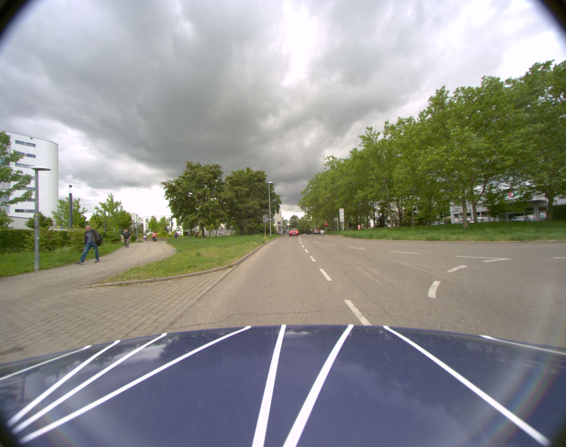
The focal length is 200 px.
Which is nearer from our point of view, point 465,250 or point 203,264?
point 203,264

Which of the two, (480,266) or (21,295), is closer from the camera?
(21,295)

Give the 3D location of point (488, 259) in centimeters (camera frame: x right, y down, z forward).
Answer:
(875, 145, 850)

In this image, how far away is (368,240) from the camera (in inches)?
729

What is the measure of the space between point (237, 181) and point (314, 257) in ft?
69.8

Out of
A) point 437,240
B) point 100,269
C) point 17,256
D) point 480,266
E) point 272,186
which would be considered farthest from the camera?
point 272,186

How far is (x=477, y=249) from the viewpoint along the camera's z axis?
1137 centimetres

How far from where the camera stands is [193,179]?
23581 mm

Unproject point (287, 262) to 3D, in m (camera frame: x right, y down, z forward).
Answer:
(0.17, 1.65, 8.81)

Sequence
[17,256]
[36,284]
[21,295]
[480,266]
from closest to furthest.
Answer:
[21,295] < [36,284] < [480,266] < [17,256]

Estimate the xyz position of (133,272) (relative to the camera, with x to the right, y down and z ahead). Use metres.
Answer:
(-5.12, 1.60, 6.77)

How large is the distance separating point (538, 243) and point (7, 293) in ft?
78.5

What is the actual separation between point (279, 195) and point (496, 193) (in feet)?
115

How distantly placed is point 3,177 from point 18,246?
29.5ft

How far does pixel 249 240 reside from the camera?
56.5 feet

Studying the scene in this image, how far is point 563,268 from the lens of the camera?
6685mm

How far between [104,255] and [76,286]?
8.36 meters

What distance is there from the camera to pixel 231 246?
15046mm

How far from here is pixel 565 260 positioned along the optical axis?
7.79m

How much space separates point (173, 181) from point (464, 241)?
27.2m

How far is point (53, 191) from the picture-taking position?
61.7 meters

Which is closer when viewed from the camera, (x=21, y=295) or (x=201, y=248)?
(x=21, y=295)

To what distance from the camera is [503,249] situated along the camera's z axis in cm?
1100
